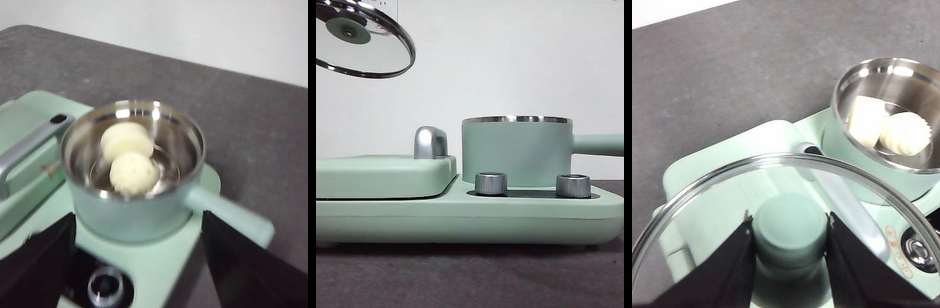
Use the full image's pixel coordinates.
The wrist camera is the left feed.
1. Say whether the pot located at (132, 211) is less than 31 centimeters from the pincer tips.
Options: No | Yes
Yes
